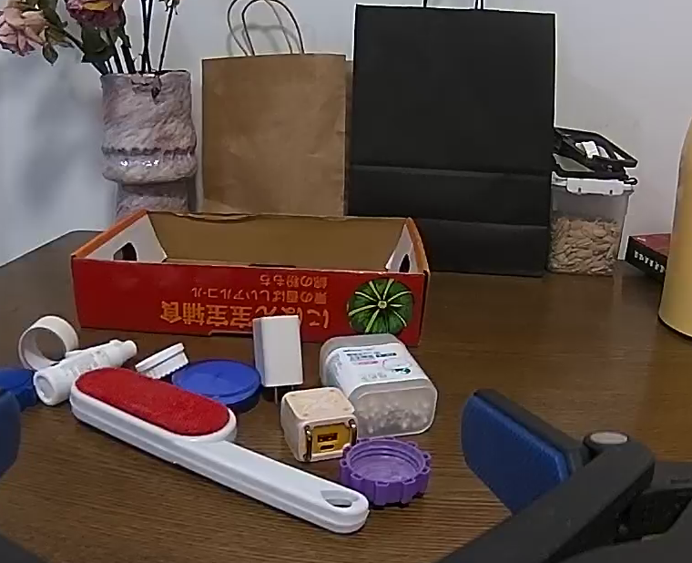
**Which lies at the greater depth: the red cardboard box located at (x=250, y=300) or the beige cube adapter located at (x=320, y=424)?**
The red cardboard box

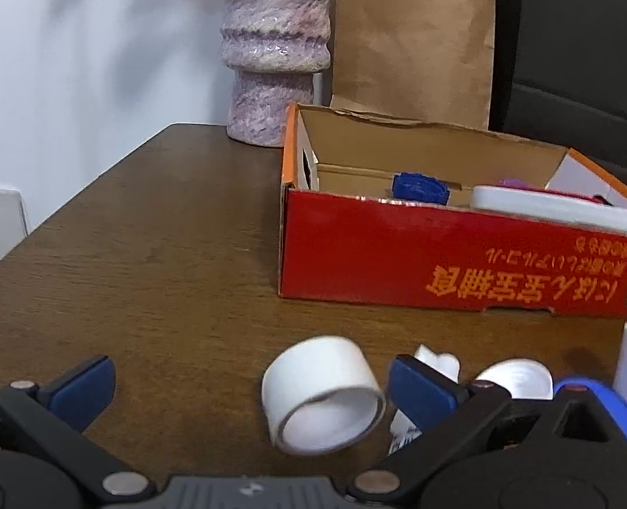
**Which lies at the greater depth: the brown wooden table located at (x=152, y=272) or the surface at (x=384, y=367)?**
The brown wooden table located at (x=152, y=272)

